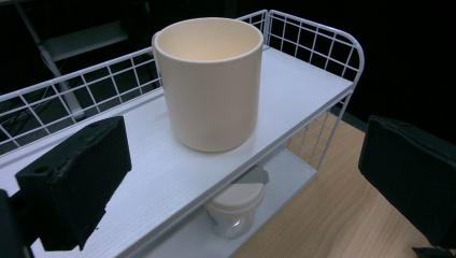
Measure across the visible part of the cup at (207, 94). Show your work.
Real span ~ 11.6 cm
Edge pixels: (207, 18), (207, 151)
Apparent span = 151 - 18 = 133 px
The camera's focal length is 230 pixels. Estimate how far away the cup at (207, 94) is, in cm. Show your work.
Distance = focal length * real span / apparent span = 230 * 11.6 / 133 = 20.1 cm
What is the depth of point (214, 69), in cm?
14.4
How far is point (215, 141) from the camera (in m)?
0.191
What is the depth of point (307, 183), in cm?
40.7
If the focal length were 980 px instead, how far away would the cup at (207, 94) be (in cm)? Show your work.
Distance = focal length * real span / apparent span = 980 * 11.6 / 133 = 85.5 cm
